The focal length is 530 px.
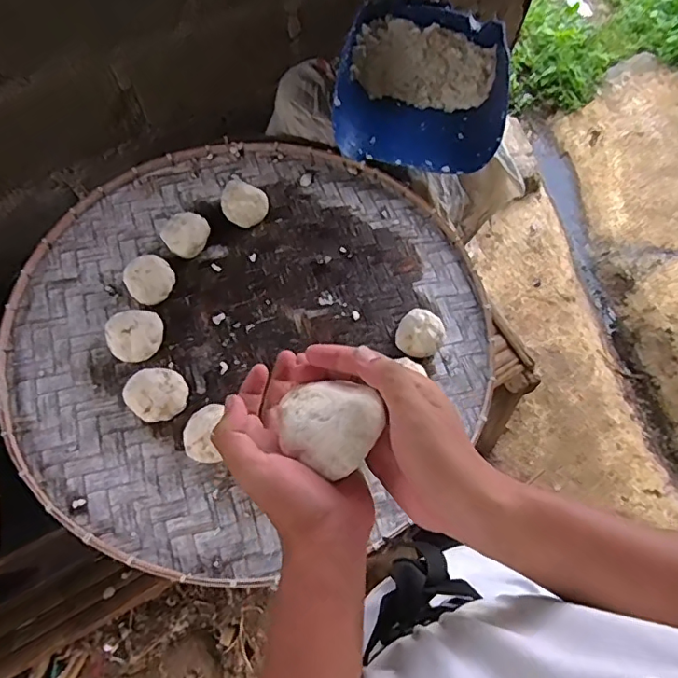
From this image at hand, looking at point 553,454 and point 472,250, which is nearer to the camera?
point 553,454

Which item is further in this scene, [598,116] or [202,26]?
[598,116]

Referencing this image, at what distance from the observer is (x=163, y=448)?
2.418ft

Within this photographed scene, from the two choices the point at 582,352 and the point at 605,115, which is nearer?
the point at 582,352

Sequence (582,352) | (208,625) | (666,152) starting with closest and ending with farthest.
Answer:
(208,625)
(582,352)
(666,152)

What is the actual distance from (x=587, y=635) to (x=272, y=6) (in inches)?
38.29

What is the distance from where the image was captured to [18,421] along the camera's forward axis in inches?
28.98

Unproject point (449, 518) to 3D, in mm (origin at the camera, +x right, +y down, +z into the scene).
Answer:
(71, 115, 336)

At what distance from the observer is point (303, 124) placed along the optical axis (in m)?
0.98

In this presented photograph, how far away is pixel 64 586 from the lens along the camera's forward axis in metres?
0.87

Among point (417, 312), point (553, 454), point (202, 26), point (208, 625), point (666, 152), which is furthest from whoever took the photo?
point (666, 152)

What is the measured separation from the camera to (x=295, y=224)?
2.911 feet

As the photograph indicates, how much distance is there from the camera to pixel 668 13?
1917mm

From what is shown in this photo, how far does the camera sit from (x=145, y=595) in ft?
3.05

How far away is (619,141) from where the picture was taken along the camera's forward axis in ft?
5.72

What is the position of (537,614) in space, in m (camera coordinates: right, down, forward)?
(0.128, 0.178, 0.334)

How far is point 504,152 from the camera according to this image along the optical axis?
102.4 centimetres

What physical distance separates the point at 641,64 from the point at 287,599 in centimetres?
215.9

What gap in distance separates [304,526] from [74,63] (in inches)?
32.34

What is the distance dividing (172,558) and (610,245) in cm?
157.0

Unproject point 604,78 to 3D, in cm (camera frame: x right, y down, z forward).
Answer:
(92.0, -89.8, 182.0)

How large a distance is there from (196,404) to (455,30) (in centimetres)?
78.8

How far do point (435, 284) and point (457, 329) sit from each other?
0.08 meters
